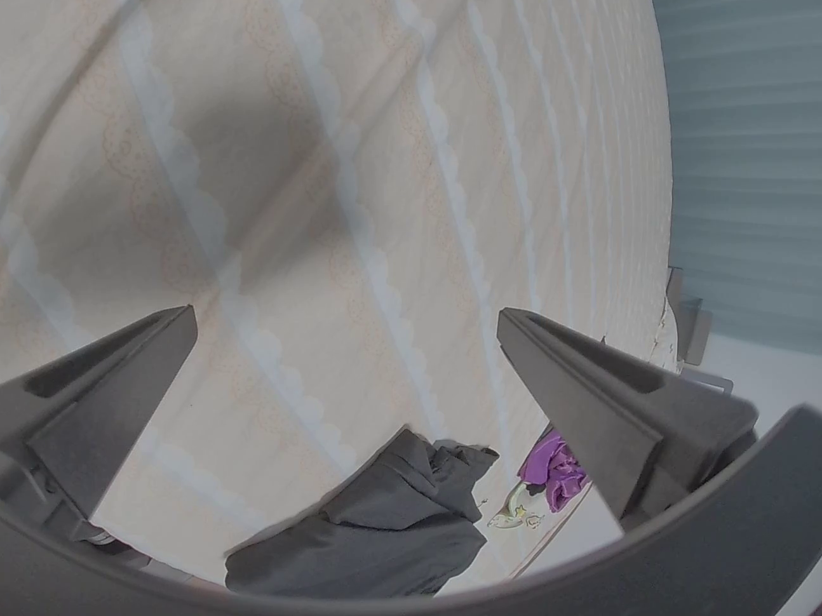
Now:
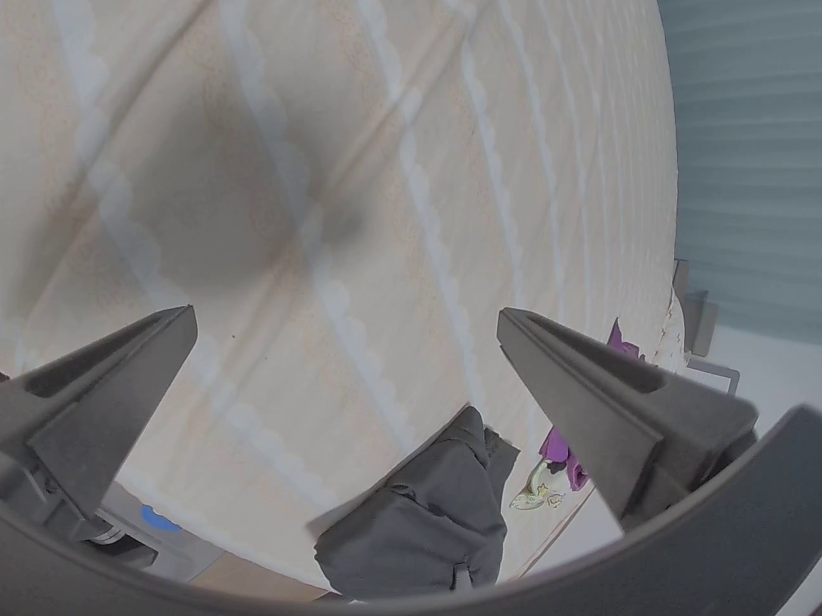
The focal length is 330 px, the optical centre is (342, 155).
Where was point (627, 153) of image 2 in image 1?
[616, 168]
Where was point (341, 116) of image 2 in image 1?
[264, 158]
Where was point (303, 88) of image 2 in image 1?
[218, 129]
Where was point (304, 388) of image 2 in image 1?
[237, 433]
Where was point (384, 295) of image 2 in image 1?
[322, 343]
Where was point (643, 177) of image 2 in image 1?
[634, 191]
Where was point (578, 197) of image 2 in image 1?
[558, 222]
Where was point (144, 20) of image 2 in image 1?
[44, 65]
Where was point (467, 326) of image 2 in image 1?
[424, 367]
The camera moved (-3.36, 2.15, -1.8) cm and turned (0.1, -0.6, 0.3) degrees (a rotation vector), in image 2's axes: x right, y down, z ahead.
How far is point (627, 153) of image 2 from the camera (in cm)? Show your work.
Same point in image 1: (616, 168)
Lens distortion: too large to triangulate
Depth by eye ~ 43.1 cm
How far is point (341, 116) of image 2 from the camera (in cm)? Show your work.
Same point in image 1: (264, 158)
Lens distortion: small
Without the rotation = (264, 158) rotated by (-0.1, 0.6, -0.3) degrees = (268, 159)
Disparity in x = 268 - 341 = -73 px
Pixels from centre = 268 - 342 = -74 px
Depth = (focal length * move right - pixels from centre * move ahead) / disparity = (330 * (-3.36) - (-74) * (-1.8)) / (-73) = (-1108.8 - 133.2) / (-73) = -1242 / (-73) = 17.0 cm
